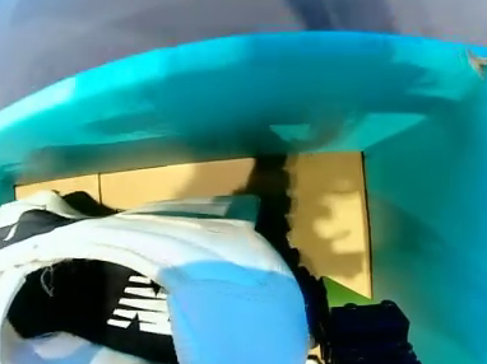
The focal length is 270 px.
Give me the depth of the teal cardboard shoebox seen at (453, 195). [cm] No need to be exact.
8 cm.

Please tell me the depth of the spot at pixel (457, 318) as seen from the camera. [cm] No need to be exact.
Maybe 7 cm.

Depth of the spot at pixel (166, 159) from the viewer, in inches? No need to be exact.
The camera is 7 in from the spot at pixel (166, 159).

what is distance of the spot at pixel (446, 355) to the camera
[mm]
The camera is 73 mm from the spot at pixel (446, 355).

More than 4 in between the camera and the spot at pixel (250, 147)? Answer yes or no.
Yes.

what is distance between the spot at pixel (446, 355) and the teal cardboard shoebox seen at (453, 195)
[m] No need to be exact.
Just about 0.07 m.

